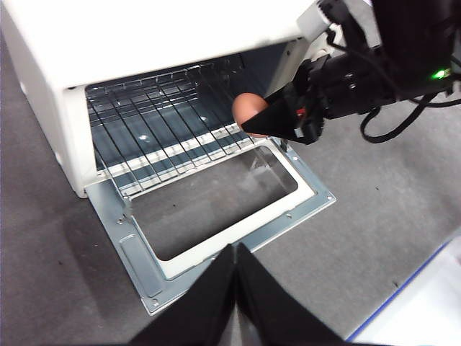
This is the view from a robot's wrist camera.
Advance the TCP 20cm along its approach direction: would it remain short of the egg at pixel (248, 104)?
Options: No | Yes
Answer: Yes
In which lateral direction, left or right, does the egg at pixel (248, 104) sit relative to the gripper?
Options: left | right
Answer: right
